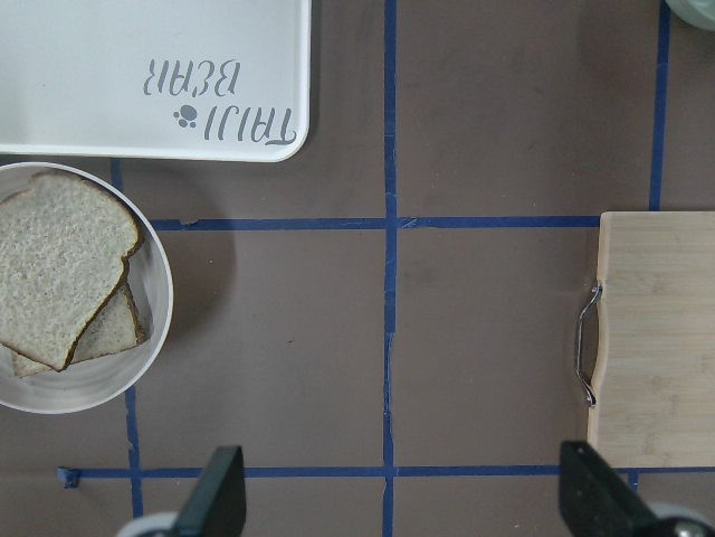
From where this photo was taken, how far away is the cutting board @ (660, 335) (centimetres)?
46.6 cm.
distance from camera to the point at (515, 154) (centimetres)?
46.1 cm.
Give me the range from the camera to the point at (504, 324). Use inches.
18.9 in.
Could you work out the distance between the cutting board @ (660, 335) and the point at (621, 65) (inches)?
9.5 in.
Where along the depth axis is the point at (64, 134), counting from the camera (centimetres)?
45.6 cm.
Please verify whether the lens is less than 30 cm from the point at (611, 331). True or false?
False.
